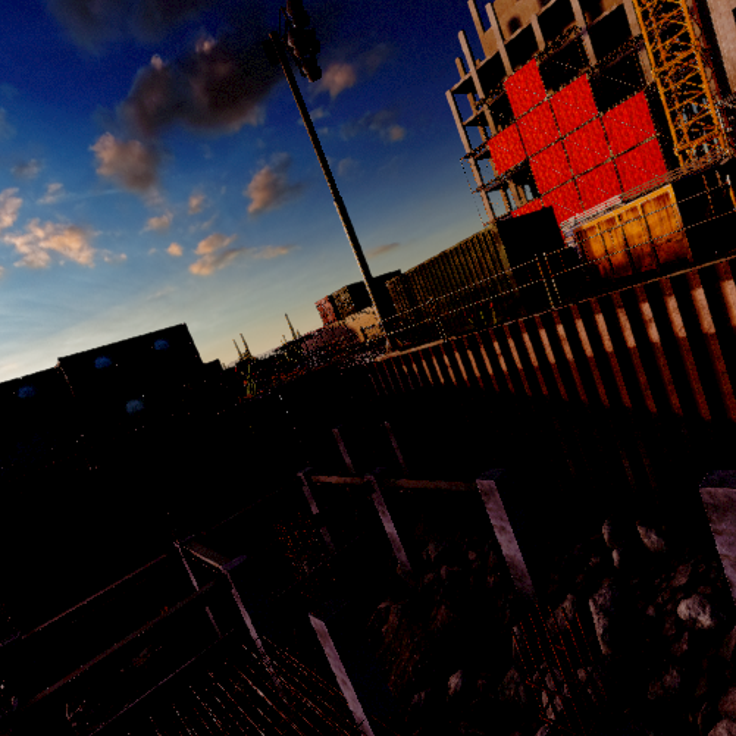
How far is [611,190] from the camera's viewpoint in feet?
142

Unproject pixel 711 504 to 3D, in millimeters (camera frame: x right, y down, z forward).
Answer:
(5645, 2245, 7188)

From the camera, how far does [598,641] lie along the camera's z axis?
9.52 m

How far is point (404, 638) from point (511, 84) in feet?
170

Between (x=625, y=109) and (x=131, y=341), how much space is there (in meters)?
43.6

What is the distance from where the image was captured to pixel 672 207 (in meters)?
8.63

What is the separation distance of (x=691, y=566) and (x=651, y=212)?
7290 millimetres

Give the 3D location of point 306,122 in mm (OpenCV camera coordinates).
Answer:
(-2012, -8321, 16512)

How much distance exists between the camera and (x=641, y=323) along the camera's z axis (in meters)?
9.57

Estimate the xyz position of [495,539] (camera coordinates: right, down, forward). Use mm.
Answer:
(3892, 5195, 13722)

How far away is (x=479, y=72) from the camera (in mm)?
53151

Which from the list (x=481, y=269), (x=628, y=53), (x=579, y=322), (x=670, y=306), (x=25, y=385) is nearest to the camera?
(x=670, y=306)

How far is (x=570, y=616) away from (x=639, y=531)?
2484mm

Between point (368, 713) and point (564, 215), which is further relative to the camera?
point (564, 215)

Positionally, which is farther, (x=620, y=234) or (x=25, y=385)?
(x=25, y=385)

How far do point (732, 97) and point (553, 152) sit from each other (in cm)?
3225

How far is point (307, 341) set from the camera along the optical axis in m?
43.5

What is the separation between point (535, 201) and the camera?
49.6 m

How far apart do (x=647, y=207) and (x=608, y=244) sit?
5.40 ft

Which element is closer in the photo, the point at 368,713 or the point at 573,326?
the point at 368,713

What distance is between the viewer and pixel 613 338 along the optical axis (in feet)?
32.9

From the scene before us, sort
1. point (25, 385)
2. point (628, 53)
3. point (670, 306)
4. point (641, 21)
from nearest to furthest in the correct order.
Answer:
point (670, 306) < point (25, 385) < point (641, 21) < point (628, 53)

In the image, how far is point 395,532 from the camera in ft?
49.6
